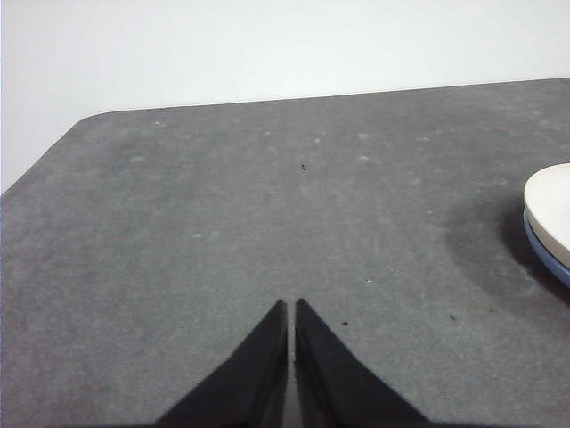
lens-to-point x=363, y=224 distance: 14.8in
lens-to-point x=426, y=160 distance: 19.0in
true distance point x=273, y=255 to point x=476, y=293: 6.2in
